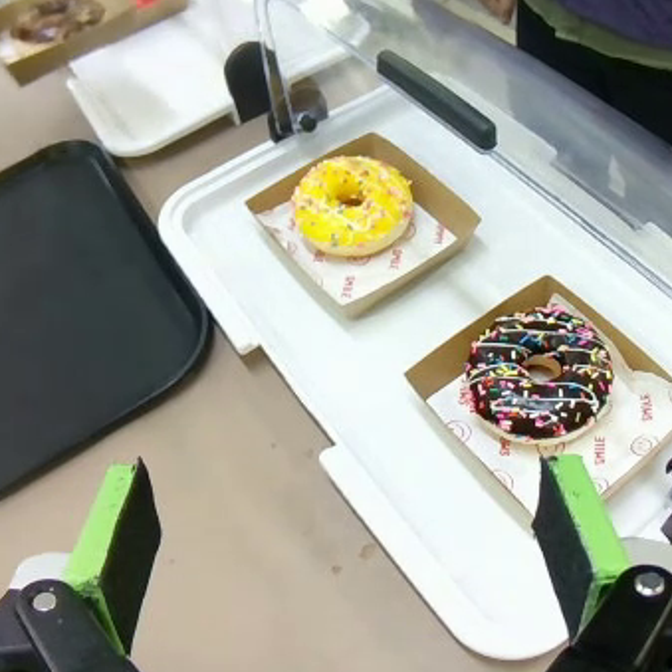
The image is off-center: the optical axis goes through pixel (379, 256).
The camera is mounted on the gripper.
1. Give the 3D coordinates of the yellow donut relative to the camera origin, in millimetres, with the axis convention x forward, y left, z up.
(585, 21, 43)
